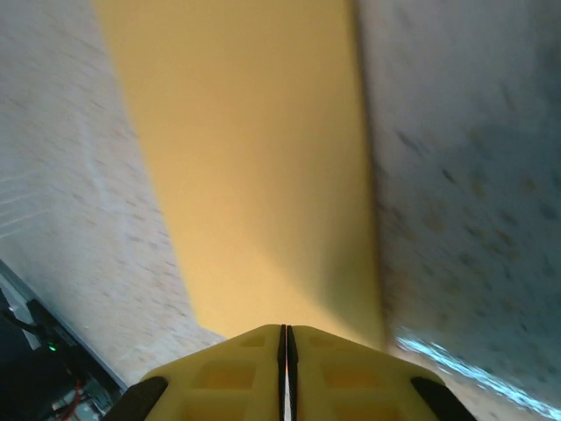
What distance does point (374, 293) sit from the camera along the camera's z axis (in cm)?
8.9

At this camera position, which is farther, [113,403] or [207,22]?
[113,403]

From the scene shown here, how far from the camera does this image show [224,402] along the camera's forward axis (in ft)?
0.185

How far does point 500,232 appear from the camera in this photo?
0.065 m

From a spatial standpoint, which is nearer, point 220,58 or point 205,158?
point 220,58

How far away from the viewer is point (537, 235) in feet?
0.202

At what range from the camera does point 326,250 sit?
0.309ft

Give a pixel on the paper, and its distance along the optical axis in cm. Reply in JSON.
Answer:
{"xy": [254, 158], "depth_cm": 9.8}

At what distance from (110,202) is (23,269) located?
1.086ft

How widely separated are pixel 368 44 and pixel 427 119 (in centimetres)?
1.9

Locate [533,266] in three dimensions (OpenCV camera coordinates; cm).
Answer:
(4.7, 1.0, 6.4)

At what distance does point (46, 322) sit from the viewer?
0.400 metres

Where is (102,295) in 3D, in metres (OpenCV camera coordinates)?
(-0.127, 0.057, 0.241)

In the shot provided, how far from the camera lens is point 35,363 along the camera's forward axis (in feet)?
1.160

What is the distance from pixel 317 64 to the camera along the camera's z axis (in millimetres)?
75

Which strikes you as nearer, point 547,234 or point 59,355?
point 547,234

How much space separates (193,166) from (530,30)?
95 mm

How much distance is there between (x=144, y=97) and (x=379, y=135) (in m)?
0.086
